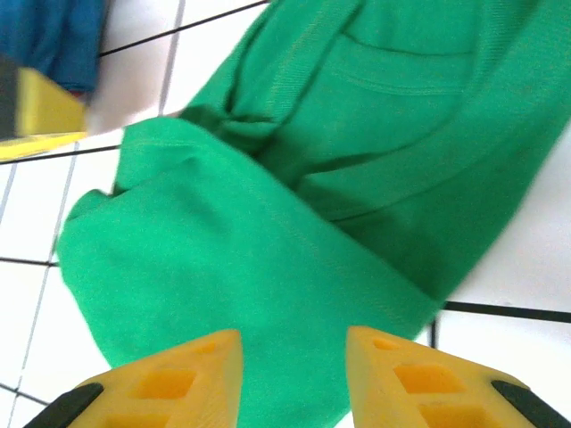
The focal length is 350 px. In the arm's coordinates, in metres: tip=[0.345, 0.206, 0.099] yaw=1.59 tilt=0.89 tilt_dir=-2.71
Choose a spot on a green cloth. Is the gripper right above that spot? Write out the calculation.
Green cloth: pixel (368, 140)
Where the gripper would land: (370, 342)
Gap right in the image ≈ 0.009 m
Gap up in the image ≈ 0.101 m
Image right, in the arm's axes = (cos(yaw), sin(yaw)) = (cos(1.59), sin(1.59)) = (-0.019, 1.000)
Image up, in the arm's axes = (-sin(yaw), cos(yaw)) = (-1.000, -0.019)
Move = gap right × image right + gap up × image up = 0.009 × (-0.019, 1.000) + 0.101 × (-1.000, -0.019) = (-0.101, 0.007) m
Target = tip + move = (0.345, 0.206) + (-0.101, 0.007) = (0.244, 0.213) m
Distance to move = √((-0.101)² + 0.007²) = 0.101 m
Lined up (within 0.02 m)? 0.101 ≥ 0.02, so no
